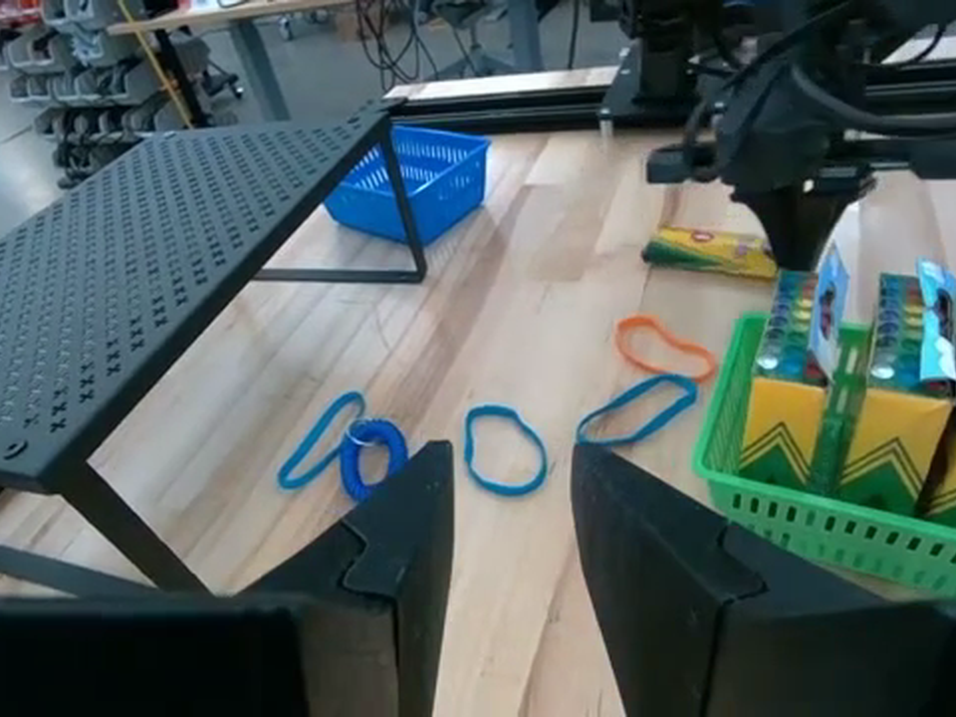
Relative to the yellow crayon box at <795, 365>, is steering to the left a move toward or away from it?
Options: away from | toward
away from
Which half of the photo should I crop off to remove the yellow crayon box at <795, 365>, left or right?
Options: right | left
right
